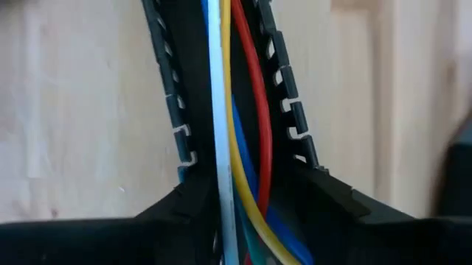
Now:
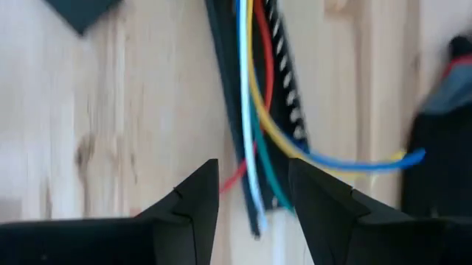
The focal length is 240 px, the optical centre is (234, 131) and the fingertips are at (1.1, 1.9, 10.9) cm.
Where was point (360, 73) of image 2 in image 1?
[377, 86]
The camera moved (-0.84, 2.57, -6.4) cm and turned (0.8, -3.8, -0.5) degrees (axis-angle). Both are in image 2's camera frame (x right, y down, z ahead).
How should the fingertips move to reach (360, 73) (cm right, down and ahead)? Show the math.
In image 1: (377, 86)
Lens distortion: small
Corrected for the turn = (377, 86) rotated by (-0.8, 3.8, 0.5) degrees = (399, 89)
Parallax in x = 399 - 360 = 39 px
Pixels from centre = 399 - 234 = 165 px
Depth = (focal length * move right - pixels from centre * move ahead) / parallax = (240 * (-0.84) - 165 * (-6.4)) / 39 = (-201.6 - (-1056)) / 39 = 854.4 / 39 = 21.9 cm
Right of the camera = (x - centre x) * depth / focal length = (360 - 234) * 21.9 / 240 = 11.5 cm
Down from the camera = (y - centre y) * depth / focal length = (73 - 131) * 21.9 / 240 = -5.3 cm
Offset = (right, down, depth) - fingertips = (11.5, -5.3, 21.9) - (1.1, 1.9, 10.9) = (10.4, -7.2, 11.0) cm
Would closing now pinch that exact spot? no
